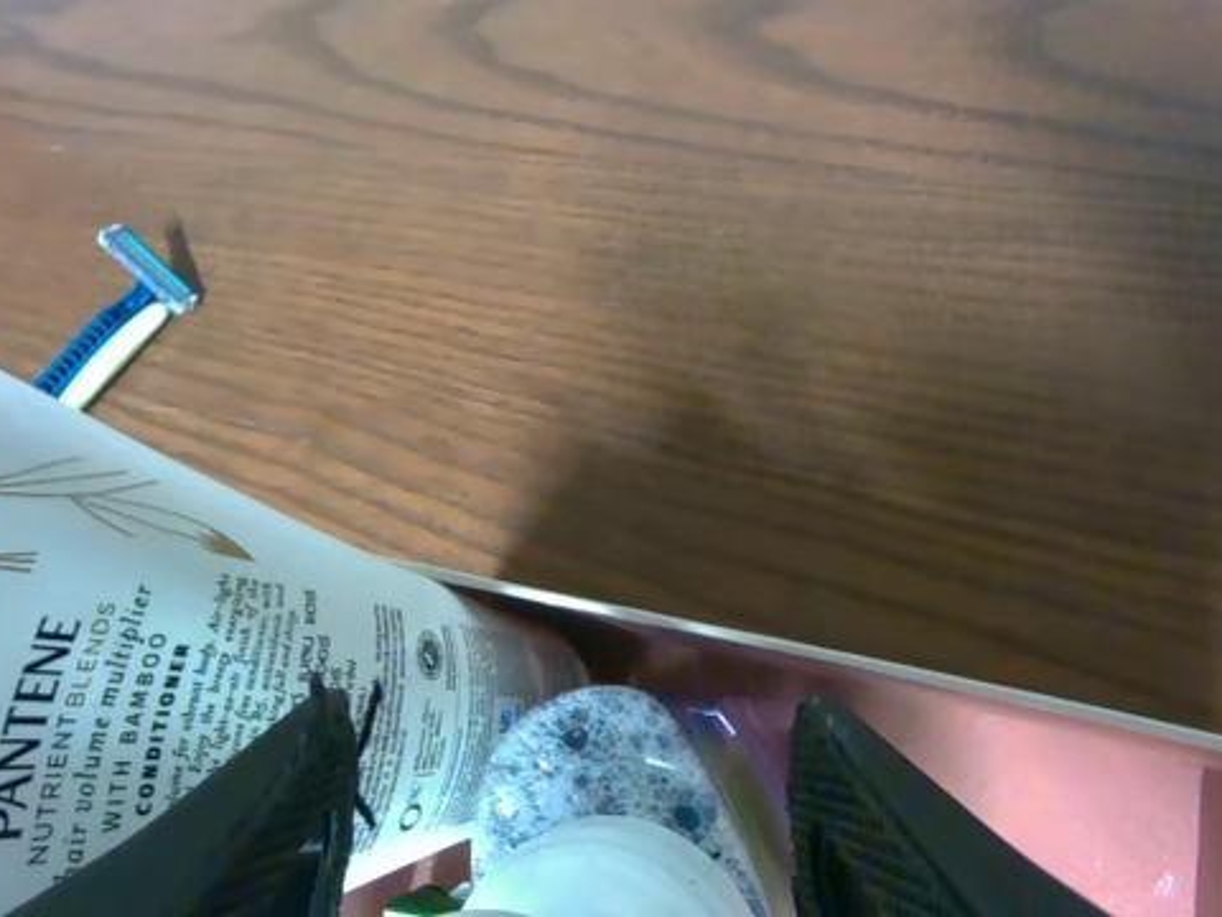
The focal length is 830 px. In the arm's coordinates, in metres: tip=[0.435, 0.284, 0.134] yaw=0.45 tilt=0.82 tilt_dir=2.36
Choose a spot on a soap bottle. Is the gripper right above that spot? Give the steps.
Soap bottle: pixel (584, 762)
Going straight down, the gripper lands at: (657, 754)
Gap right in the picture ≈ -0.011 m
Gap up in the picture ≈ -0.001 m
Picture right, in the arm's axes = (cos(yaw), sin(yaw)) = (cos(0.45), sin(0.45)) = (0.900, 0.435)
Picture up, in the arm's axes = (-sin(yaw), cos(yaw)) = (-0.435, 0.900)
Move = gap right · picture right + gap up · picture up = -0.011 · (0.900, 0.435) + (-0.001) · (-0.435, 0.900) = (-0.009, -0.006) m
New position = tip + move = (0.435, 0.284) + (-0.009, -0.006) = (0.426, 0.278) m
Distance to move = √((-0.009)² + (-0.006)²) = 0.011 m
Lined up (within 0.02 m)? 0.011 < 0.02, so yes
